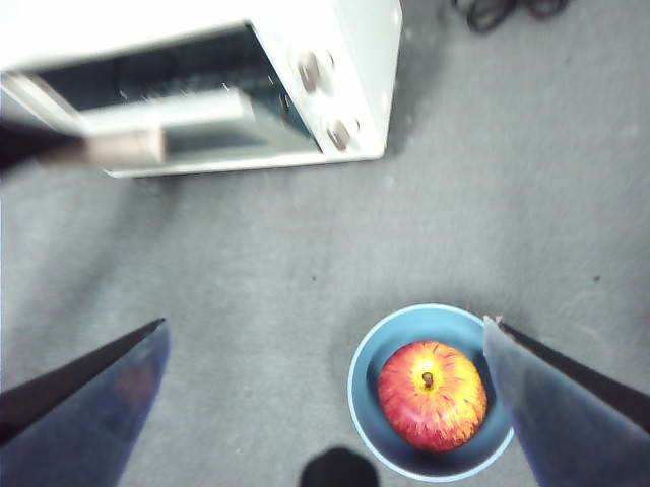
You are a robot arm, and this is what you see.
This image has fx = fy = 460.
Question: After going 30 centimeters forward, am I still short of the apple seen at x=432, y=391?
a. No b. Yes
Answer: a. No

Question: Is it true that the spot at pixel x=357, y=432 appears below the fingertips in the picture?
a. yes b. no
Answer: a. yes

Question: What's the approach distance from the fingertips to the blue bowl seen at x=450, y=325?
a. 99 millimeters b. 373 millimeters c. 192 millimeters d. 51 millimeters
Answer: c. 192 millimeters

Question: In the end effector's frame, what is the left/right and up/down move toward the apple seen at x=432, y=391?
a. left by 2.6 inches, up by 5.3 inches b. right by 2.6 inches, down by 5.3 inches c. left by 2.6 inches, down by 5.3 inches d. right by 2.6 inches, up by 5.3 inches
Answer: b. right by 2.6 inches, down by 5.3 inches

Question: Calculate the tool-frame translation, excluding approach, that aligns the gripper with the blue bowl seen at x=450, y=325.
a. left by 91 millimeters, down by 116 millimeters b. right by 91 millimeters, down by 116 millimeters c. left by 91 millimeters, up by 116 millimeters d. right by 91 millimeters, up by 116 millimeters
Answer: b. right by 91 millimeters, down by 116 millimeters

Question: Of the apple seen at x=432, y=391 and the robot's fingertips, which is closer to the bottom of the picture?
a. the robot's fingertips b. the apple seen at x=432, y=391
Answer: b. the apple seen at x=432, y=391

